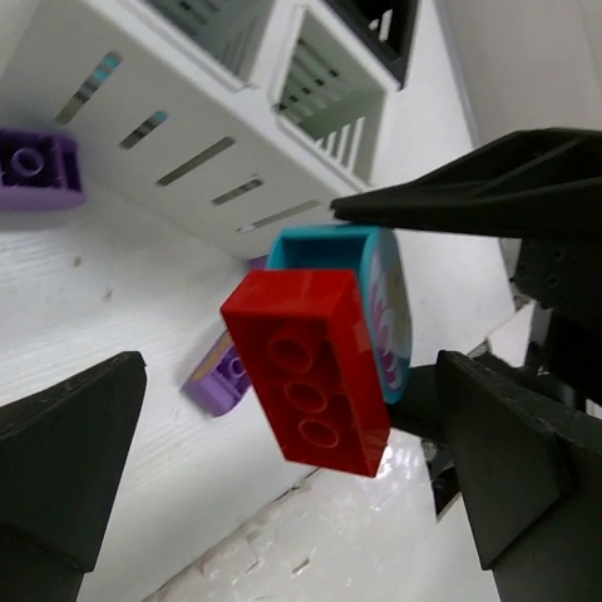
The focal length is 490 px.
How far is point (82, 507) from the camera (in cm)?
11.1
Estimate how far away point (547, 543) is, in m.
0.08
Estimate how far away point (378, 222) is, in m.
0.14
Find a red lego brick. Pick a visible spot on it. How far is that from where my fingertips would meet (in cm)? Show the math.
Where the fingertips would meet: at (286, 361), depth ≈ 14.9 cm
Red lego brick: at (295, 320), depth ≈ 12.0 cm
Ahead = object depth - fingertip depth = 12.0 - 14.9 = -2.9 cm
Right of the fingertips ≈ 0.3 cm
Down from the fingertips ≈ -1.3 cm
Total distance = sqrt(ahead^2 + right^2 + down^2) = sqrt((-2.9)^2 + 0.3^2 + (-1.3)^2) = 3.2 cm
